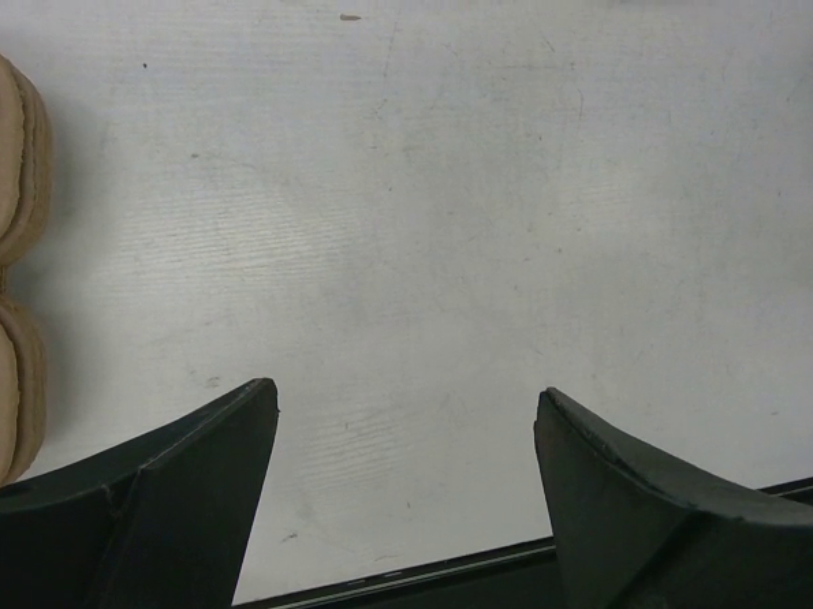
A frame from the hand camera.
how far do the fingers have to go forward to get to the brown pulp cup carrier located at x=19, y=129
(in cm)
13.0 cm.
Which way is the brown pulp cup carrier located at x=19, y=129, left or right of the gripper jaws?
Left.
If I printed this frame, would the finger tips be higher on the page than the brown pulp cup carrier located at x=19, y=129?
No.
